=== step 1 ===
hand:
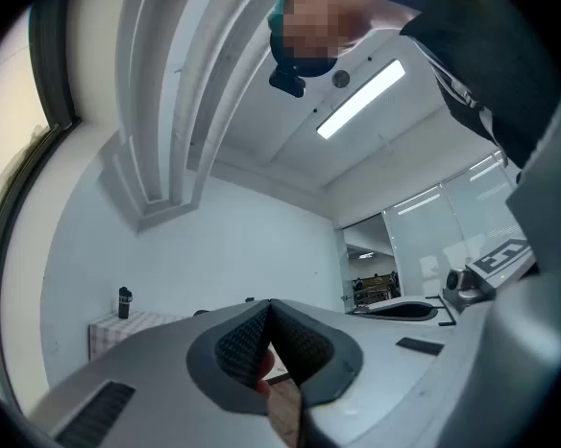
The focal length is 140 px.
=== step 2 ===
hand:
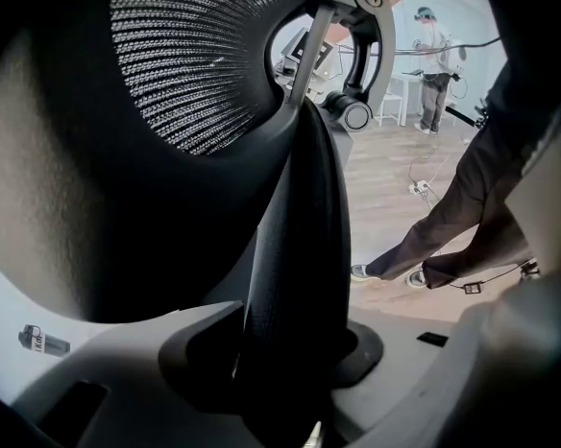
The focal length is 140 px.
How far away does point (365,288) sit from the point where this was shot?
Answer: around 0.81m
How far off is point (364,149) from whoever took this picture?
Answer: around 1.53m
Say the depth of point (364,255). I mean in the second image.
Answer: around 0.93m
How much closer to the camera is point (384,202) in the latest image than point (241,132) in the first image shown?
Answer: 0.95m
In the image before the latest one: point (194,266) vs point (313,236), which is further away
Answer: point (313,236)
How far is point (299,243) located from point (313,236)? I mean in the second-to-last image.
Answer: around 0.39m
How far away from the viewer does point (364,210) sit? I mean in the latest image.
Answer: around 1.11m
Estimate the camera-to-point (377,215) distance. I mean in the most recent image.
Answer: around 1.05m
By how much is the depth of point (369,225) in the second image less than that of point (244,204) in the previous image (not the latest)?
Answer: 0.89m
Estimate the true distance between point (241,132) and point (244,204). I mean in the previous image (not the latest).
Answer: around 1.22m
